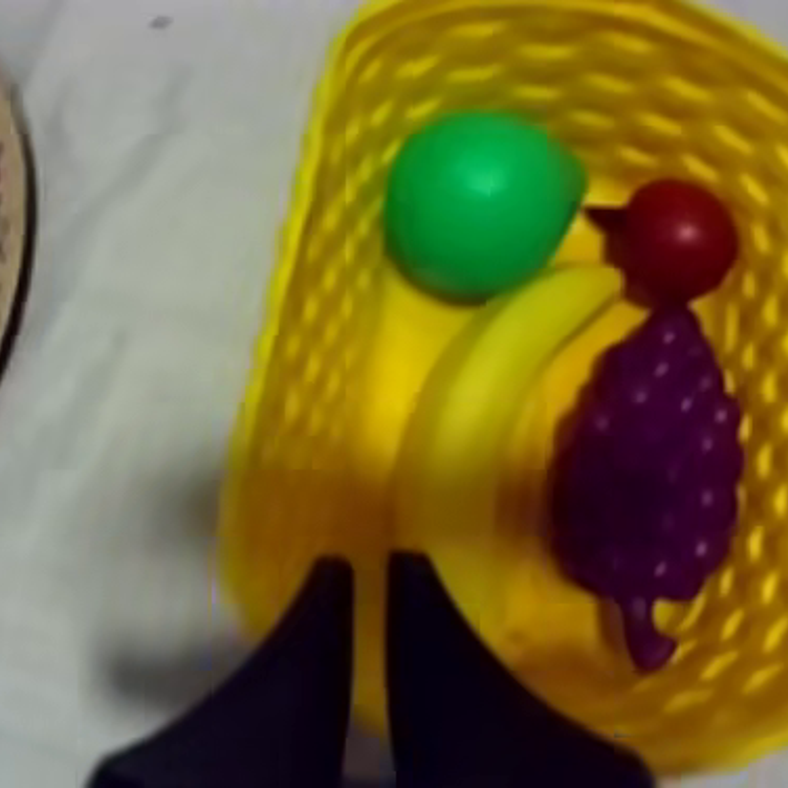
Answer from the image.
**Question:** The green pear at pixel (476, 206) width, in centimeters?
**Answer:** 5.9 cm

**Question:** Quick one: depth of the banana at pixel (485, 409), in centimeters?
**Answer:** 27.1 cm

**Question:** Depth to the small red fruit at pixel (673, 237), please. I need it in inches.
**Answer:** 10.3 in

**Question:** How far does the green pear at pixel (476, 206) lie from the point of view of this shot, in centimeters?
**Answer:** 23.6 cm

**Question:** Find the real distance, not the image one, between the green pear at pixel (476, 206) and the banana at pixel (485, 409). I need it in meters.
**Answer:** 0.070 m

